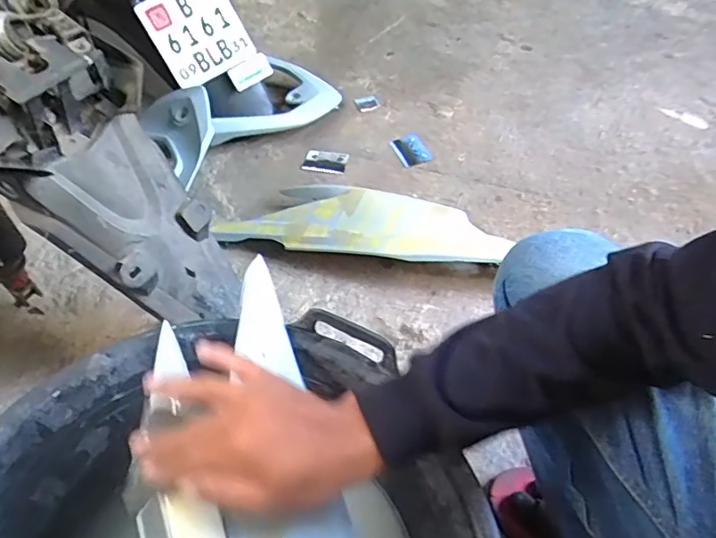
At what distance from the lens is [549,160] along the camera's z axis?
1077 millimetres

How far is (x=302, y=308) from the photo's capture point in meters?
0.870

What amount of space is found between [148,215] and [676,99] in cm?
114.9

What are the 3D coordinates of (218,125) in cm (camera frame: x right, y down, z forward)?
(-27.8, -28.6, 106.4)

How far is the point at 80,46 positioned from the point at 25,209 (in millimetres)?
184

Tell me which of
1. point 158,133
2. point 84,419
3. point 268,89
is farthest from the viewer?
point 268,89

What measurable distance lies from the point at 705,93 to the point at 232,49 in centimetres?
104.9

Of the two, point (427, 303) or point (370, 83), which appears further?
point (370, 83)

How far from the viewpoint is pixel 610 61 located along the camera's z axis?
4.246 feet

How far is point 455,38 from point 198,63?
2.141 ft

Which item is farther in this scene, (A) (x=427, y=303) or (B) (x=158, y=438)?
(A) (x=427, y=303)

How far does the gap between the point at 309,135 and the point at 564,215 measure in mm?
534

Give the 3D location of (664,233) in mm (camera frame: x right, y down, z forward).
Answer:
(557, -64, 969)

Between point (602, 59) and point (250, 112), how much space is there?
2.793ft

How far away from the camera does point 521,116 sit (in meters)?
1.153

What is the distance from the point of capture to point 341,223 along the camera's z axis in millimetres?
897

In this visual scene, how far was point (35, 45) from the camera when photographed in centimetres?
53.7

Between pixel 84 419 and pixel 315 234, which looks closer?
pixel 84 419

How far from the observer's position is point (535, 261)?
456mm

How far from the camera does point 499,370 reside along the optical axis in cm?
35.4

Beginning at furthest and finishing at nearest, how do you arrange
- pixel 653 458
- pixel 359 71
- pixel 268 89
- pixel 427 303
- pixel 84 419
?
pixel 359 71 > pixel 268 89 > pixel 427 303 > pixel 84 419 > pixel 653 458

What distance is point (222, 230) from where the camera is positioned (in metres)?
0.932

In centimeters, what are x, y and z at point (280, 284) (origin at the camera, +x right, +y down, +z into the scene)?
(-13.0, 2.6, 89.2)
